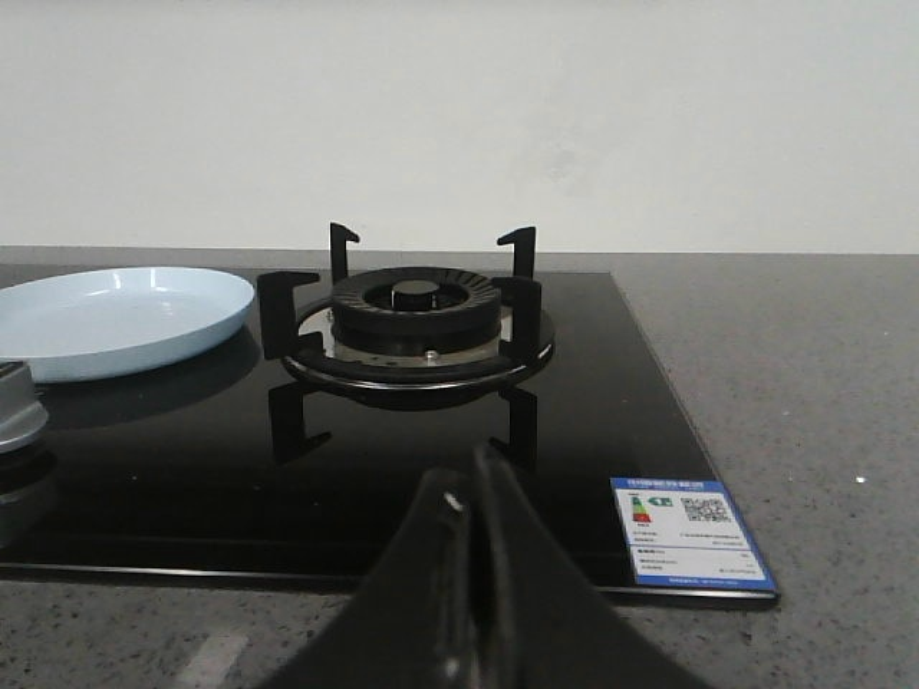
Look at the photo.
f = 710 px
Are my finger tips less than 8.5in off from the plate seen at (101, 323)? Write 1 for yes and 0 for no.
0
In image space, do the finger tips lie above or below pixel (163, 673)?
above
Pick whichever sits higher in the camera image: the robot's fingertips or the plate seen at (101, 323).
the plate seen at (101, 323)
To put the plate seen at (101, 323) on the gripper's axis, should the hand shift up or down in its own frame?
down
